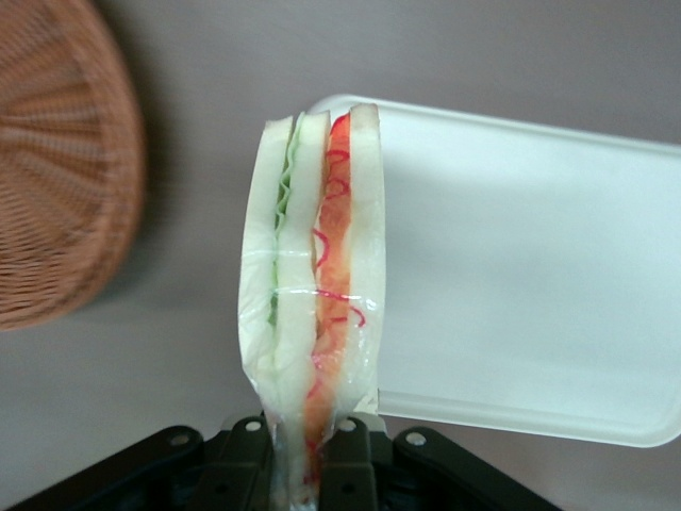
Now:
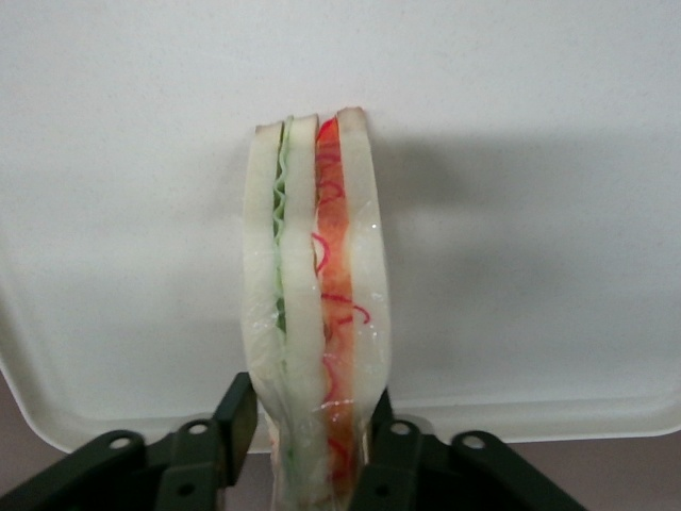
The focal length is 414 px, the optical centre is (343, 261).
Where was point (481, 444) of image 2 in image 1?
on the gripper
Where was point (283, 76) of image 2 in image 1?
[507, 218]
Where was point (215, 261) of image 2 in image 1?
[430, 301]
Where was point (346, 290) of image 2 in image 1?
moved
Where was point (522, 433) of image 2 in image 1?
[566, 433]
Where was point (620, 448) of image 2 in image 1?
[619, 453]
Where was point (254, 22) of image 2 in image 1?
[503, 191]
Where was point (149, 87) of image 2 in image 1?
[436, 208]
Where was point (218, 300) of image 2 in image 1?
[421, 323]
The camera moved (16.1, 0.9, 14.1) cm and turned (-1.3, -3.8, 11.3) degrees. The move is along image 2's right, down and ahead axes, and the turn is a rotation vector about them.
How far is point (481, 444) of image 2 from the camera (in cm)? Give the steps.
Match in image 1: it moves with the camera, so can't triangulate
Depth by eye ~ 10.5 cm
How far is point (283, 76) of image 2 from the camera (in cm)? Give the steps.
Match in image 1: (507, 218)
Lens distortion: small
With the camera's turn undone = (507, 218) rotated by (1.3, 3.8, -11.3) degrees = (527, 172)
Parallax in x = 527 - 283 = 244 px
Pixels from centre = 527 - 343 = 184 px
Depth = (focal length * move right - pixels from centre * move ahead) / parallax = (414 * 16.1 - 184 * 14.1) / 244 = (6665.4 - 2594.4) / 244 = 4071 / 244 = 16.7 cm
